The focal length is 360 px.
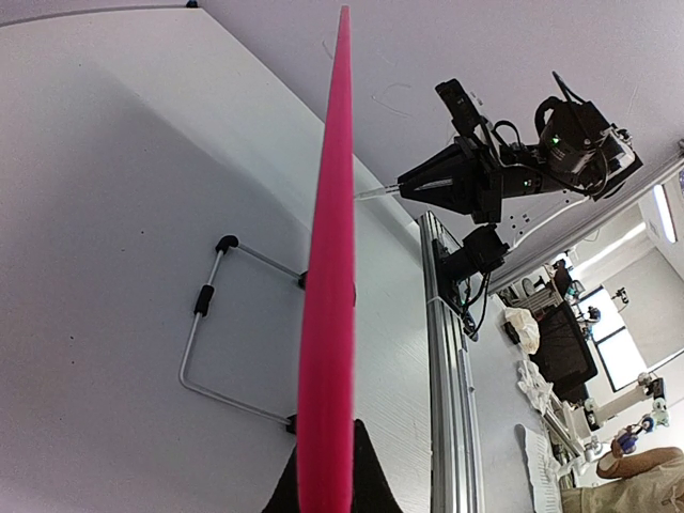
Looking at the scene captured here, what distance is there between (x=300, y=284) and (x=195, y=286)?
132mm

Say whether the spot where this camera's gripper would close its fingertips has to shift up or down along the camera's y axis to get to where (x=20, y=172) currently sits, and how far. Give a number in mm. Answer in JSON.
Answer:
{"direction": "up", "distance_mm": 113}

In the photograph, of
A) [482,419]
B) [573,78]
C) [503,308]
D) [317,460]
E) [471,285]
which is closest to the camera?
[317,460]

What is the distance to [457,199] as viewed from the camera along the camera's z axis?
1.254ft

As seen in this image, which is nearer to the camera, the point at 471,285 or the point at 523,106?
the point at 523,106

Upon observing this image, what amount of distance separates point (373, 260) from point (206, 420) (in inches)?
14.92

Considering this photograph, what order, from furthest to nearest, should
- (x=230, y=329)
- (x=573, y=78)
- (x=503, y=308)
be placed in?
(x=503, y=308) → (x=573, y=78) → (x=230, y=329)

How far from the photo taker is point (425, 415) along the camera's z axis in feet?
1.429

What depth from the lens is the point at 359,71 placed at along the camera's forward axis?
0.710 m

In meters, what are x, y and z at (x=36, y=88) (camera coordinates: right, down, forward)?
(-0.281, -0.155, 0.243)

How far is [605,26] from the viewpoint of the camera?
1.735 feet

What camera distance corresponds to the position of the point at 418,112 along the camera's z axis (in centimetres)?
74.4

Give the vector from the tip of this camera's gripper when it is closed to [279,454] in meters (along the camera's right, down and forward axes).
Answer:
(-0.041, 0.108, 0.161)

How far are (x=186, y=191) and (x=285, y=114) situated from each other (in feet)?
1.125

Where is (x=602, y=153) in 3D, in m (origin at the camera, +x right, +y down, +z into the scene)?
(0.278, -0.100, 0.294)

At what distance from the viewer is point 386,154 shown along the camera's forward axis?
80.8 centimetres

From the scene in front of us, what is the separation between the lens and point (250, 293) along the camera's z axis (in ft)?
1.092

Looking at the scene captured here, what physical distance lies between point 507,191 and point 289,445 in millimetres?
327

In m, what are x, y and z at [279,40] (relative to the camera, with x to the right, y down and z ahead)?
(-0.113, -0.455, 0.694)

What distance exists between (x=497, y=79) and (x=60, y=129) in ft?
2.537

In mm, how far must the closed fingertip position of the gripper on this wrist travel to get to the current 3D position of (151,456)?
164

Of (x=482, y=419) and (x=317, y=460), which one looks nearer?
(x=317, y=460)

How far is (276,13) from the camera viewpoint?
660mm

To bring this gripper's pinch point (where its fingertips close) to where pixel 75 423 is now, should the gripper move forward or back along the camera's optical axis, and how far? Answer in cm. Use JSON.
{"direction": "forward", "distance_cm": 6.7}

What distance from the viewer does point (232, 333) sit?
0.292 metres

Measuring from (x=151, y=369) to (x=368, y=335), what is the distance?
0.277m

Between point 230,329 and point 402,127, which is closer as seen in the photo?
point 230,329
